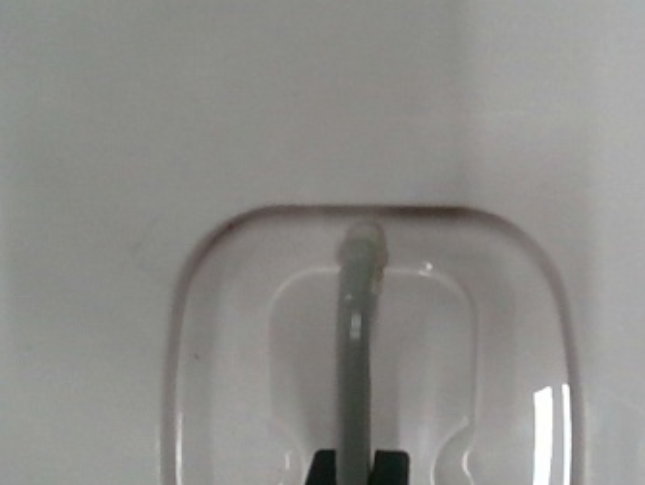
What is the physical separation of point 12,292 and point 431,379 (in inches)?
4.31

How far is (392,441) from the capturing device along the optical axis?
19.3 cm

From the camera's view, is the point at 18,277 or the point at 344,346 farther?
the point at 18,277

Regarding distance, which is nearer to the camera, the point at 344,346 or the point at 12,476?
the point at 344,346

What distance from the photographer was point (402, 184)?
0.617 feet

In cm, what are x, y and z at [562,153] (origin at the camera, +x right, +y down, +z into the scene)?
(6.0, -2.2, 18.0)

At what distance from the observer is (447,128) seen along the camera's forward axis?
18.4 cm

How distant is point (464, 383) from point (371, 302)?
0.111 feet

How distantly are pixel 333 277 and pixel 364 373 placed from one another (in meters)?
0.03

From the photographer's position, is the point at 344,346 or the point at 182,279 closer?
the point at 344,346

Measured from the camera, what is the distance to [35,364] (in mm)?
202

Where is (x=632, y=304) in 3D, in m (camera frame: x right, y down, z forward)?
(0.078, 0.016, 0.182)

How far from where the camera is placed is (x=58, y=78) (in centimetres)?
19.2

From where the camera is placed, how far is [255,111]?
19.0 cm

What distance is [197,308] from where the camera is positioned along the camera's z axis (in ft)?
0.66

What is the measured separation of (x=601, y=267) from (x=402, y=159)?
5.7 centimetres

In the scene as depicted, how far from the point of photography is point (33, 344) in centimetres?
20.2

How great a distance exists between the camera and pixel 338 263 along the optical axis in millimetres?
193

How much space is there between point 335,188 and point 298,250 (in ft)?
0.06

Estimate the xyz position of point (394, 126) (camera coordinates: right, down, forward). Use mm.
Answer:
(18, -29, 186)

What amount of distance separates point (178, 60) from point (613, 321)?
0.13m
